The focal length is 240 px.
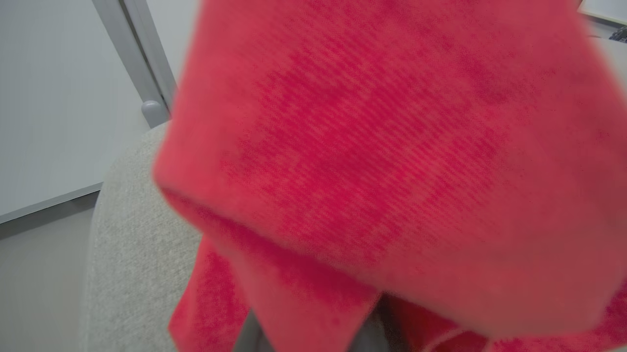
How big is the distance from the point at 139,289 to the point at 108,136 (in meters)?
0.503

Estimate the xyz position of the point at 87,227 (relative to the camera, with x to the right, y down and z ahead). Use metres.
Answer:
(-0.539, 0.127, 0.555)

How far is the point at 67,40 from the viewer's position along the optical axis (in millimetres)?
374

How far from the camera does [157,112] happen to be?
506 millimetres

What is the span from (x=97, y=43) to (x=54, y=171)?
0.961 feet

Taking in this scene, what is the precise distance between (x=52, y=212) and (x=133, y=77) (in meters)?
0.400

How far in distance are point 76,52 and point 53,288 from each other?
18.40 inches

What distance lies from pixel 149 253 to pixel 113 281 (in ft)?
0.099

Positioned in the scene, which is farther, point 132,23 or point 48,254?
point 48,254

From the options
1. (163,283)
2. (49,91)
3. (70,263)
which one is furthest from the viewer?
(70,263)

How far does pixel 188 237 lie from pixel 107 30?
18.19 inches

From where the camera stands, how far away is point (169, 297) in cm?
13.5

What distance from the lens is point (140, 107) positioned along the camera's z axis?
49.4 centimetres

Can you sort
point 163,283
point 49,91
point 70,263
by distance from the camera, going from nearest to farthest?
point 163,283, point 49,91, point 70,263

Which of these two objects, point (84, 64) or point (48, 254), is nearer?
point (84, 64)

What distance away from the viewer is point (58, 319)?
42.4 cm

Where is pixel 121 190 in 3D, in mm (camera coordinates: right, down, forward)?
(-173, 14, 213)

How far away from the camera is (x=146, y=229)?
0.170m

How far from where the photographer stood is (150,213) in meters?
0.178

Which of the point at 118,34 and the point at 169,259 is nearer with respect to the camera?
the point at 169,259

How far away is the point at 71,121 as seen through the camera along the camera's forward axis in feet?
1.465

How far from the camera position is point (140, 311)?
0.134 metres

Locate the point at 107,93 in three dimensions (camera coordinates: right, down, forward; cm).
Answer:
(-39.6, -15.7, 45.0)
